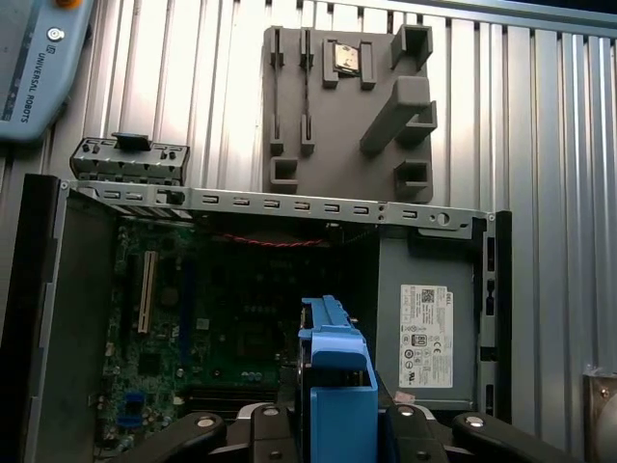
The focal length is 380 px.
**Question:** how far apart the small metal bracket located at 130,159 and point 292,328
(Unit: meters) Tell me briefly.
**Answer:** That's roughly 0.234 metres.

**Question:** Say whether point 292,328 is located less than 0.6 metres from the camera that shot this.
**Answer:** yes

**Question:** depth from camera for the small metal bracket located at 130,159
(Unit: meters) Tell me briefly.
**Answer:** 0.310 metres, roughly.

**Question:** How far do you reckon the grey fixture plate located at 352,107 is from point 480,300? (Unit: meters) Tell me briefly.
**Answer:** Estimated: 0.284 metres.

**Question:** what depth is the grey fixture plate located at 352,107 at
(Unit: meters) Tell me briefly.
**Answer:** That's 0.468 metres.

**Question:** Find the distance between the motherboard located at 223,319 and the camera. (Unit: meters) Tell me briefly.
**Answer:** Maybe 0.414 metres.

**Question:** What's the distance to the grey power supply located at 429,329 from the camera position? (Unit: meters) Tell me briefly.
**Answer:** Depth: 0.294 metres.

